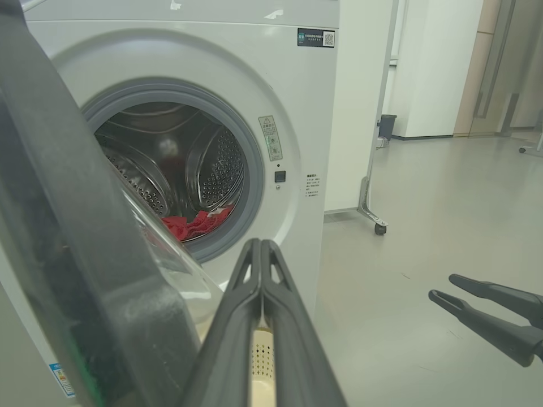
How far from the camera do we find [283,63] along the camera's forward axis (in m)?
0.40

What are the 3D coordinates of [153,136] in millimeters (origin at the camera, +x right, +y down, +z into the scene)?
(-293, -165, 670)

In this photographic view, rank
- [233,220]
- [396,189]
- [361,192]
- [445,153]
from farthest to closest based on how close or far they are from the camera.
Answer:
[445,153] → [396,189] → [361,192] → [233,220]

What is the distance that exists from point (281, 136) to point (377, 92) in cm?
80.3

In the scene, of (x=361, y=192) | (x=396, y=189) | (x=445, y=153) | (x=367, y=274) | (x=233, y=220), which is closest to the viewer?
(x=233, y=220)

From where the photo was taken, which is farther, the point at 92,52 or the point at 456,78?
the point at 456,78

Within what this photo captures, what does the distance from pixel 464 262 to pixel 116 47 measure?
1.22 m

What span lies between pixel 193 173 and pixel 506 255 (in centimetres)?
120.3

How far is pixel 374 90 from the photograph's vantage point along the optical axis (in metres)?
1.08

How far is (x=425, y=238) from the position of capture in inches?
47.02

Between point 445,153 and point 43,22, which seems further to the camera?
point 445,153

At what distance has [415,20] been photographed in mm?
2668

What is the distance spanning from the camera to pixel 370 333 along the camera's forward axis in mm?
733

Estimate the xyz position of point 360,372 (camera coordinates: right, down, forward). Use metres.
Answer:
(0.194, 0.374, 0.628)

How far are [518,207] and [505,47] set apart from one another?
2.45 meters

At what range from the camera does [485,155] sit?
8.553 ft

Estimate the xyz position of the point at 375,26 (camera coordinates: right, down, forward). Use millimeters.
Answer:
(363, -621, 969)

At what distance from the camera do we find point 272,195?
1.658 ft

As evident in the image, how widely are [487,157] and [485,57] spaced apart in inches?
48.37

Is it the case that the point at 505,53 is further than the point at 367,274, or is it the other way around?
the point at 505,53

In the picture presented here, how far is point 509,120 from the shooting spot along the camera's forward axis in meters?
3.35

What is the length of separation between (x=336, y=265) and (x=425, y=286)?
0.916ft

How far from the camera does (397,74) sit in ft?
9.77
